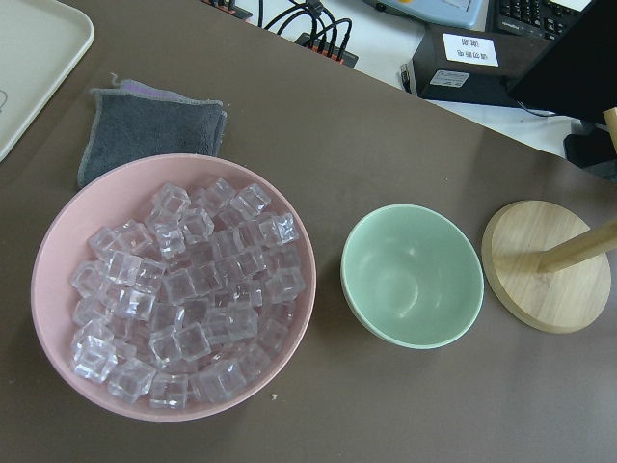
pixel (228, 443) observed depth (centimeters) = 37
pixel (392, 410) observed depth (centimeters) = 41
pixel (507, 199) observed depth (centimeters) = 52
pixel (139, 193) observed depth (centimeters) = 37
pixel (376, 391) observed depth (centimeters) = 41
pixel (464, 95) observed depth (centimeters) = 68
